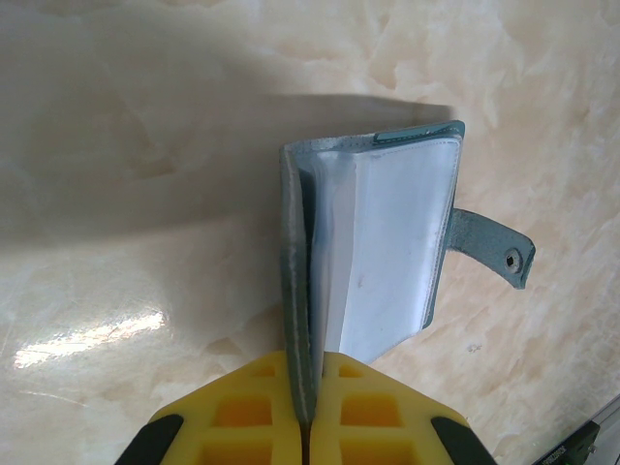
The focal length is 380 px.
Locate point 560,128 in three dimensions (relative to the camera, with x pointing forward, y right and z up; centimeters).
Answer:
(21.0, 14.3, 6.0)

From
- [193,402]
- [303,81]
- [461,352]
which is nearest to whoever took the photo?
[193,402]

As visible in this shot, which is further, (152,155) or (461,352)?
(461,352)

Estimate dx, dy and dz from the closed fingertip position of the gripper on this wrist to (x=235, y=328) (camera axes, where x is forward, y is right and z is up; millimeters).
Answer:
(49, -26, -1)

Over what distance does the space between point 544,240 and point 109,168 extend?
0.255 metres

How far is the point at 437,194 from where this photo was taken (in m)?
0.150

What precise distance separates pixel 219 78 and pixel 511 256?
0.405ft

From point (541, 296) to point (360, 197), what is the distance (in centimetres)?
22.0

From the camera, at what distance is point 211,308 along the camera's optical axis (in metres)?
0.134

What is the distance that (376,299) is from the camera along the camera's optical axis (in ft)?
0.497

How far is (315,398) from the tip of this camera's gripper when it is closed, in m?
0.025

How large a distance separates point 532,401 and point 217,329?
32.9cm

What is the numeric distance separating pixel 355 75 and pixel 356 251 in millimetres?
61

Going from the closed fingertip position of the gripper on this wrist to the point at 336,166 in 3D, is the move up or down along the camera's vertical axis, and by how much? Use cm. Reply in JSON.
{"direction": "up", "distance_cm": 5.5}

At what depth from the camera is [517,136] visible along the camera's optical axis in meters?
0.193

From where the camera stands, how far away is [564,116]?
0.686 ft

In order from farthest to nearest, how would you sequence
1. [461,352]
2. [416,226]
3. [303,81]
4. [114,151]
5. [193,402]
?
[461,352] > [416,226] > [303,81] > [114,151] > [193,402]

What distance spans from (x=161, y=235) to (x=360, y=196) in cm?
6.4

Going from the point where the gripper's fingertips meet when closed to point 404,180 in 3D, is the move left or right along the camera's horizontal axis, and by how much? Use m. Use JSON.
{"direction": "right", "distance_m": 0.035}

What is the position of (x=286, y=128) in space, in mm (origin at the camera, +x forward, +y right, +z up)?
(125, -6, 35)

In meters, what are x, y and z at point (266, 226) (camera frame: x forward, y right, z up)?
(0.134, -0.013, 0.003)

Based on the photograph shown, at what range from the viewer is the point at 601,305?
0.345 metres

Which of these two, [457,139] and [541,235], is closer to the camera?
[457,139]

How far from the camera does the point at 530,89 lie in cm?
18.5

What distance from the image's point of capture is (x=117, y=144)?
0.102 m

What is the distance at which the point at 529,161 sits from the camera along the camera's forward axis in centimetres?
20.6

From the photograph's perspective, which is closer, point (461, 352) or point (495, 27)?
point (495, 27)
